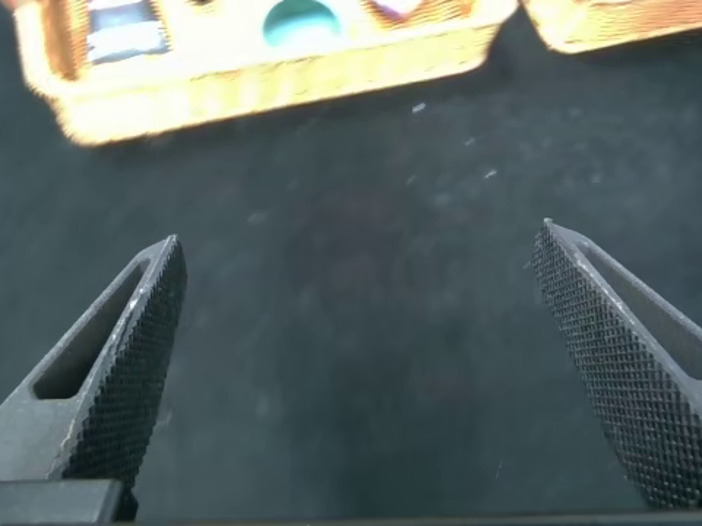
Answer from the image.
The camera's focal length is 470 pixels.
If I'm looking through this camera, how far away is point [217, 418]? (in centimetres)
Approx. 33.5 centimetres
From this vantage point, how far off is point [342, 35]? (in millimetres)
Approx. 420 millimetres
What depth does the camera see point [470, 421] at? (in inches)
Approx. 14.3 inches
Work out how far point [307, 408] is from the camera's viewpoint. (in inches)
Approx. 13.7 inches
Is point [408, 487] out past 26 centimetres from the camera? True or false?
True
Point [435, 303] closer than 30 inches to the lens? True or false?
True
